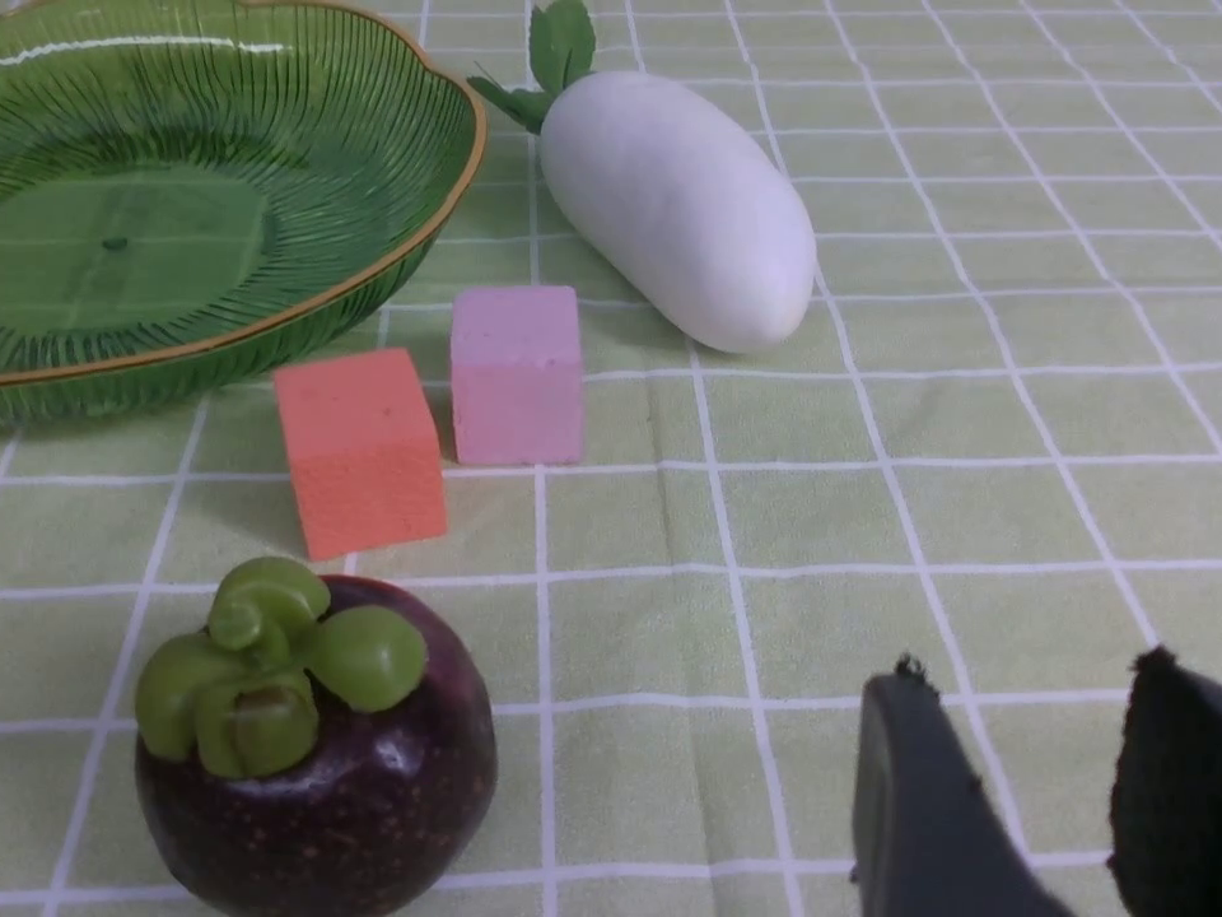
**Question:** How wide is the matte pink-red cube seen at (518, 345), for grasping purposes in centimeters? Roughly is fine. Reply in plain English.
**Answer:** The matte pink-red cube seen at (518, 345) has a width of 3 centimeters.

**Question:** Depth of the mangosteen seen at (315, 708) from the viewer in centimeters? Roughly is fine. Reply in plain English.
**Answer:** The depth of the mangosteen seen at (315, 708) is 19 centimeters.

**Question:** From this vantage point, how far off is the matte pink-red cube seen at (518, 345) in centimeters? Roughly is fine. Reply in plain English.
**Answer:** Seen from the camera, the matte pink-red cube seen at (518, 345) lies at a depth of 29 centimeters.

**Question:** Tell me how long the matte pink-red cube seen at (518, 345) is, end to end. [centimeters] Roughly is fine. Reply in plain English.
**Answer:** The longest visible dimension of the matte pink-red cube seen at (518, 345) is 5 centimeters.

